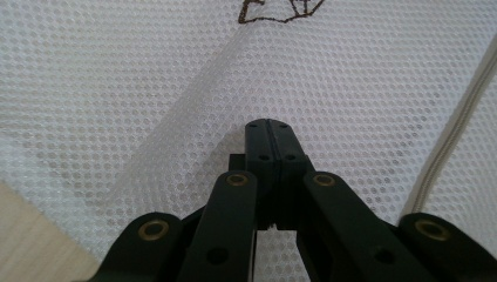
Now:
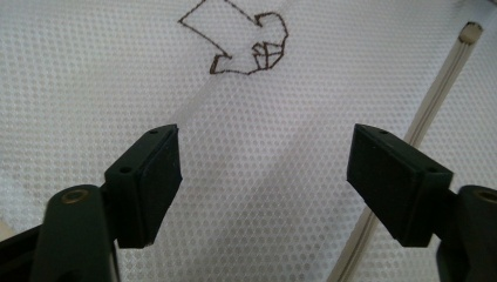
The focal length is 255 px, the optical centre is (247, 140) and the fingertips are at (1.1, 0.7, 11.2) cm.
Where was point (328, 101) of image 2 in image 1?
[377, 55]
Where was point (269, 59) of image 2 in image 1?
[307, 4]
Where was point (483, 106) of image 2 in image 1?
out of view
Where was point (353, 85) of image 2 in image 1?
[405, 36]
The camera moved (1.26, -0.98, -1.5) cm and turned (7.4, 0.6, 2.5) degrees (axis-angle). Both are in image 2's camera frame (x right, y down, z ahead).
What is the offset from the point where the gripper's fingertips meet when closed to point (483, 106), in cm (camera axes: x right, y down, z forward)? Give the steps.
Match in image 1: out of view, so can't triangulate
Depth: about 16.7 cm
Right of the camera: about 15.7 cm
Down from the camera: about -2.3 cm
Offset = (right, down, depth) - fingertips = (15.7, -2.3, 16.7) - (1.1, 0.7, 11.2) = (14.6, -3.0, 5.5) cm
Would closing now pinch that exact spot? no
